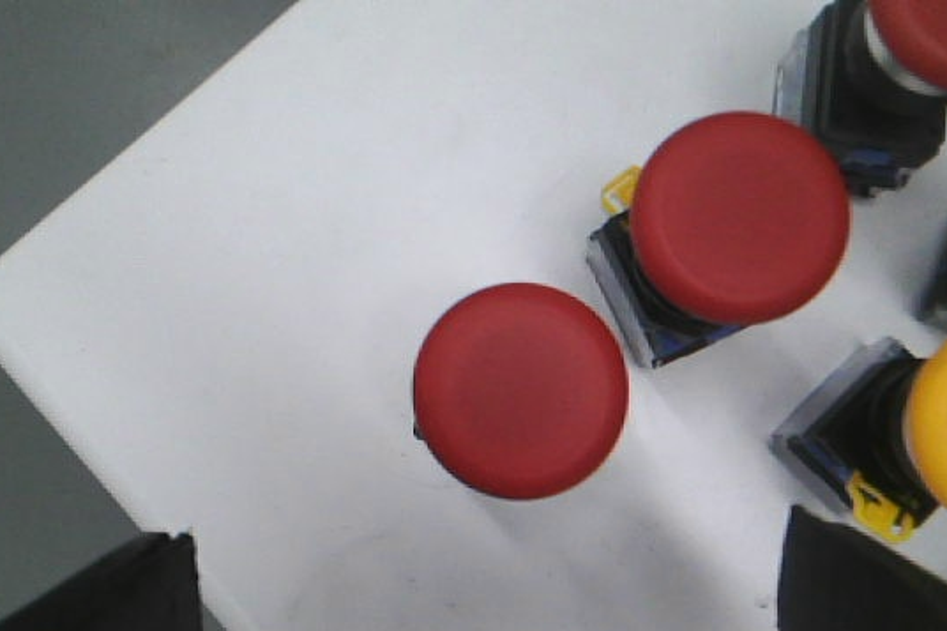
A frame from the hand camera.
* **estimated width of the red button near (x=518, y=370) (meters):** 0.038
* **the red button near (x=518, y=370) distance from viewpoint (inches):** 6.0
